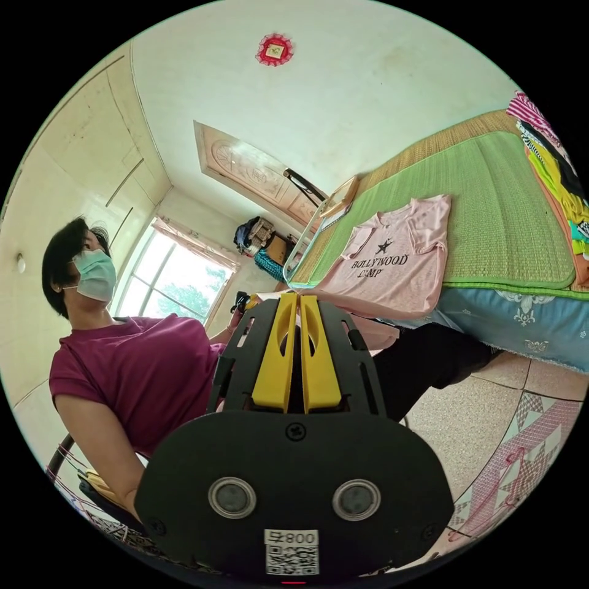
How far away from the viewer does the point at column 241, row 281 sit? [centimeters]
about 409.2 cm
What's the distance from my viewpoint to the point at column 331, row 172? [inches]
about 61.2 in
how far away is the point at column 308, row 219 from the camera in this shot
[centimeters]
about 283.6 cm
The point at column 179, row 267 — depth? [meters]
about 3.692 m
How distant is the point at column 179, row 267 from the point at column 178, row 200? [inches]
about 68.5 in
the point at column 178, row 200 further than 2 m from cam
yep
